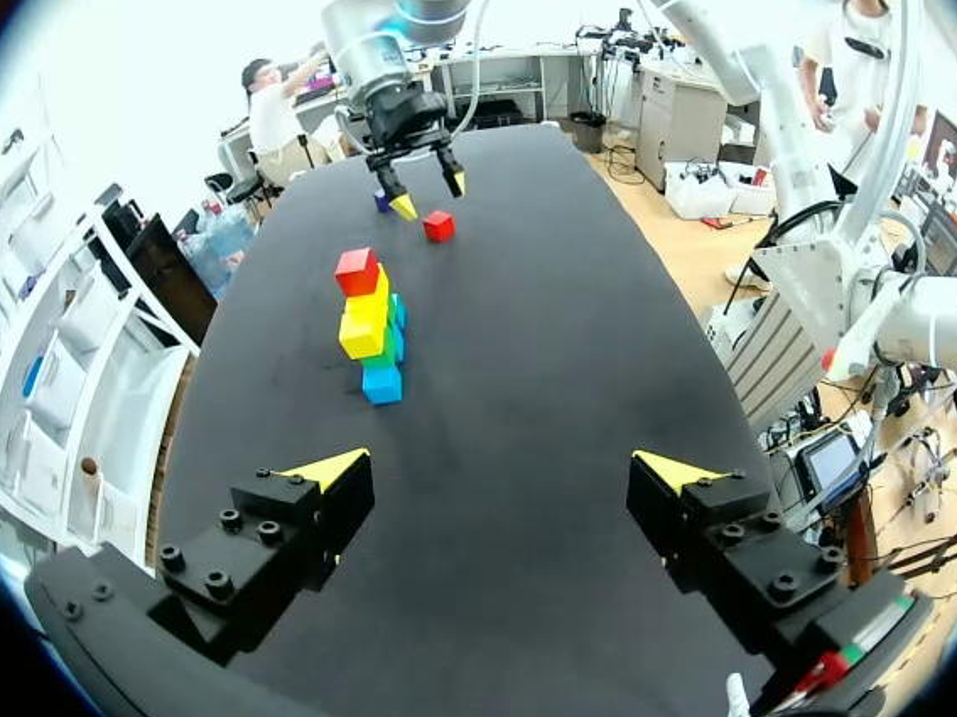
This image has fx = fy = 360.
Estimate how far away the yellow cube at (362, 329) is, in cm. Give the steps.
Actual size ≈ 3.9 cm
Opposite edges: (362, 312), (362, 358)
Size in the image = 358 - 312 = 46 px
Depth = focal length · actual size / size in the image = 360 · 3.9 / 46 = 30.5 cm
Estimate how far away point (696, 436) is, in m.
0.284
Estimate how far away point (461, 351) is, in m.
0.370
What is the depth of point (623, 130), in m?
2.414
